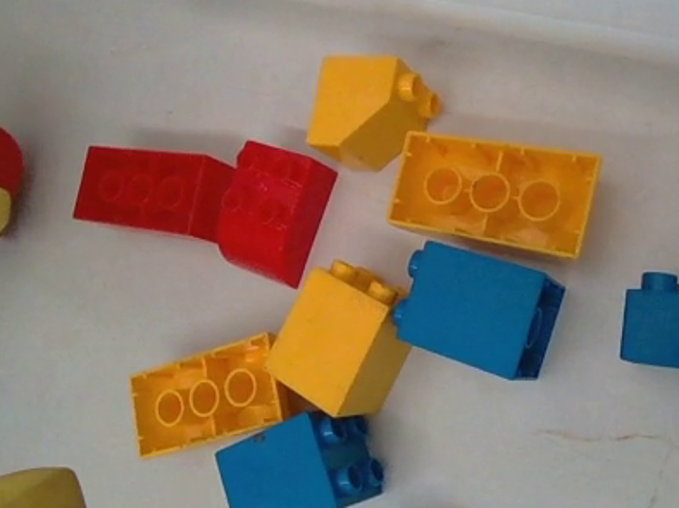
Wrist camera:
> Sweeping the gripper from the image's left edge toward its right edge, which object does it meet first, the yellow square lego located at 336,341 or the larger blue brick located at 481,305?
The yellow square lego
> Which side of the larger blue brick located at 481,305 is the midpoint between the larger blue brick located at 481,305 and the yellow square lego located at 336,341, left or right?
Left
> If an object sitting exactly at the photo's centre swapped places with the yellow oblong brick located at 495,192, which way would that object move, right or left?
Right
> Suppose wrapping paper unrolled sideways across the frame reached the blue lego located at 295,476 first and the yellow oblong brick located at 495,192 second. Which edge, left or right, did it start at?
Left
